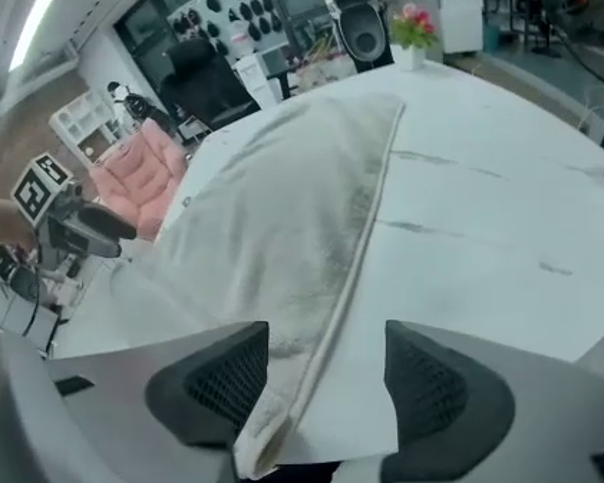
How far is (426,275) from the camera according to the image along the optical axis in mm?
158

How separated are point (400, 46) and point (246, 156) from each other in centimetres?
45.1

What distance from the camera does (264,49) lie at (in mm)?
2470

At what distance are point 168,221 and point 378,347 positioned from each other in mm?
390

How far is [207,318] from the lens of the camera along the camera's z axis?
213 mm

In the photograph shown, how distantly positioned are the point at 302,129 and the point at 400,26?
0.35m

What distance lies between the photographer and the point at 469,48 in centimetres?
144.6

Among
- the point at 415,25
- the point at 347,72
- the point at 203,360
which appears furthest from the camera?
the point at 347,72

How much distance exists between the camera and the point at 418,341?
8.2 centimetres

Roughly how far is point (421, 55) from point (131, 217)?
164.4cm

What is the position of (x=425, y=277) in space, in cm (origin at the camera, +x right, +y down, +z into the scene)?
(9.8, 3.1, 15.8)

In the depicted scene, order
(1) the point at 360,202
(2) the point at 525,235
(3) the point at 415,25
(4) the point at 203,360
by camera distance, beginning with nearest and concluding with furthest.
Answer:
1. (4) the point at 203,360
2. (2) the point at 525,235
3. (1) the point at 360,202
4. (3) the point at 415,25

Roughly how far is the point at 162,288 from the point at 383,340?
0.27 meters

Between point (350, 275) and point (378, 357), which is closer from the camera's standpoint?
point (378, 357)

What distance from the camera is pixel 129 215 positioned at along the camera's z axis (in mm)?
1213

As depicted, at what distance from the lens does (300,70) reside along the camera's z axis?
2.31 m

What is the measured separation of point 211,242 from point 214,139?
0.41 m

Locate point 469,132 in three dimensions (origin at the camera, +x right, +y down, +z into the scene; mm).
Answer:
(229, -146, 221)

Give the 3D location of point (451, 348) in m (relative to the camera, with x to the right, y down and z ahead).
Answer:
(0.057, 0.044, 0.070)

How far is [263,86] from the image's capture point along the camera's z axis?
8.098ft

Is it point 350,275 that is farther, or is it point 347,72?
point 347,72

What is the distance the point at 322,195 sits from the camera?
25.3 centimetres
